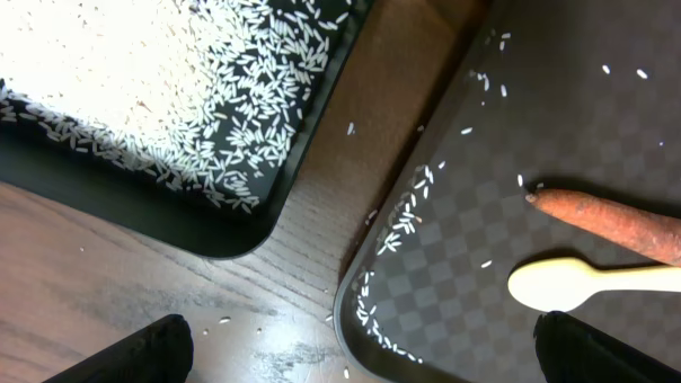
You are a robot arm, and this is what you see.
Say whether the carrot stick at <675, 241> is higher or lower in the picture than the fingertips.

In the picture, the carrot stick at <675, 241> appears higher than the fingertips.

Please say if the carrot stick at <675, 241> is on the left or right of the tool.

The carrot stick at <675, 241>? right.

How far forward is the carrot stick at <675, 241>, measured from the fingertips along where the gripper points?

The carrot stick at <675, 241> is 10.8 cm ahead.

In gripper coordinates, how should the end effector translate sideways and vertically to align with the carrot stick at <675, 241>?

Move the gripper 18.2 cm to the right and 4.0 cm down.

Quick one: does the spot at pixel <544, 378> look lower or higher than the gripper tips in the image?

The spot at pixel <544, 378> is lower in the image.

